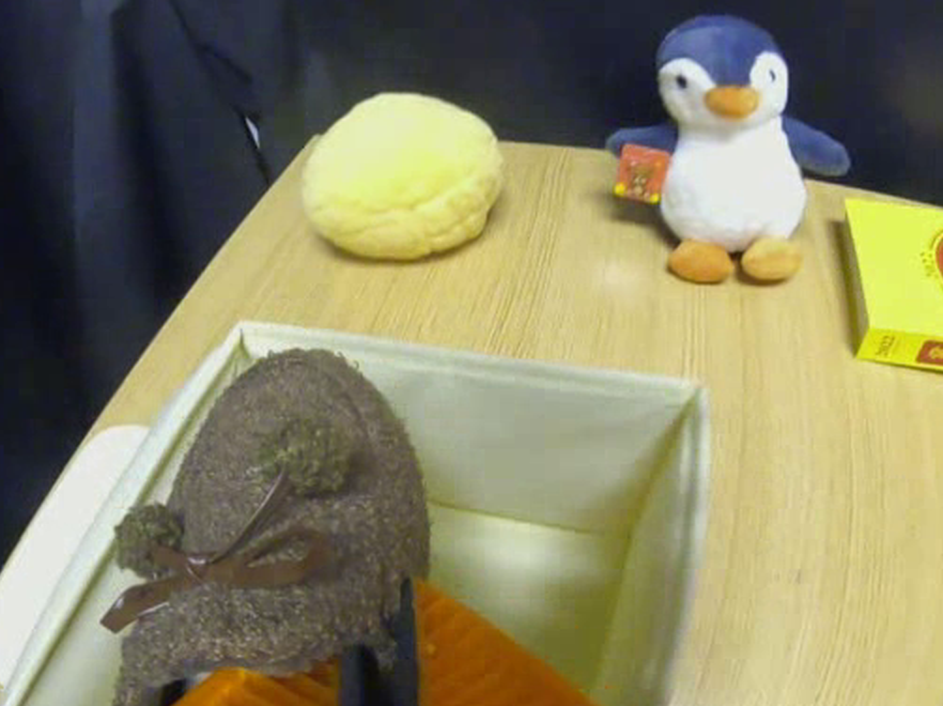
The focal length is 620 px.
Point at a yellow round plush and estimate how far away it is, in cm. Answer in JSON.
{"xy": [402, 177], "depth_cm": 44.2}
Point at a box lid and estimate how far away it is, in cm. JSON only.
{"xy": [46, 558], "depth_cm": 34.5}
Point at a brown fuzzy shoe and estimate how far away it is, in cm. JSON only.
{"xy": [290, 521], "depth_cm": 12.4}
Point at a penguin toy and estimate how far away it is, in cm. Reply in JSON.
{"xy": [727, 154], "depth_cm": 38.3}
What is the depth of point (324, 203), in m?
0.469
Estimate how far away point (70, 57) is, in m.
0.645
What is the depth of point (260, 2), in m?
0.714
